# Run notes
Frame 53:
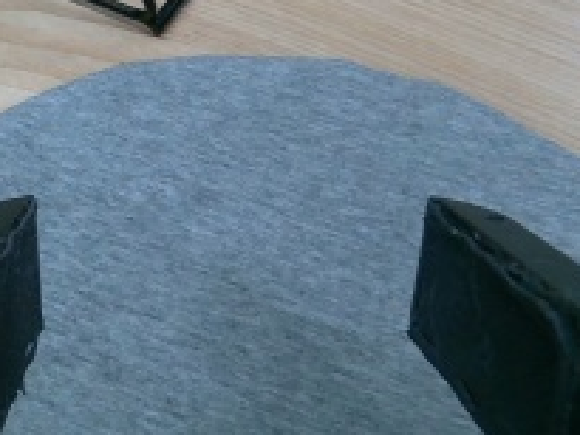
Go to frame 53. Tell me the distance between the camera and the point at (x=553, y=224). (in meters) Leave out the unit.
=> 0.160
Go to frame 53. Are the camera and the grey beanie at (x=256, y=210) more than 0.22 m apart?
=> no
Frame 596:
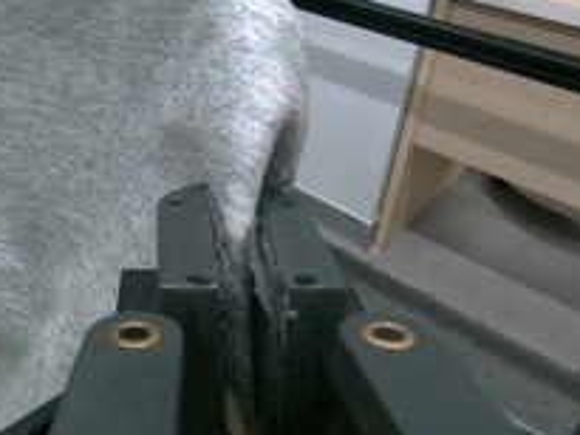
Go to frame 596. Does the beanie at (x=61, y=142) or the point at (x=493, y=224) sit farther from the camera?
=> point at (x=493, y=224)
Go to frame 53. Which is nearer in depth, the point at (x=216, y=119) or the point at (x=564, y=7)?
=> point at (x=216, y=119)
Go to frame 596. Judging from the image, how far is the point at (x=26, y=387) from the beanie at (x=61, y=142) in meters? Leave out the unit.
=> 0.068
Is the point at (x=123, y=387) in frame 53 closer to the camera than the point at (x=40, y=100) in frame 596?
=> yes
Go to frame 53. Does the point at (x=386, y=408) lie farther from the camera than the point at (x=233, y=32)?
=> no
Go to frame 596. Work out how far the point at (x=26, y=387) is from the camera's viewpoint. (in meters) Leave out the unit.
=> 0.160
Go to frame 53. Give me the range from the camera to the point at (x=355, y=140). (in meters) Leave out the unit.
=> 0.165
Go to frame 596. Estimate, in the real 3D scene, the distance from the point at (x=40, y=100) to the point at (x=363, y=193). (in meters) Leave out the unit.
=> 1.482
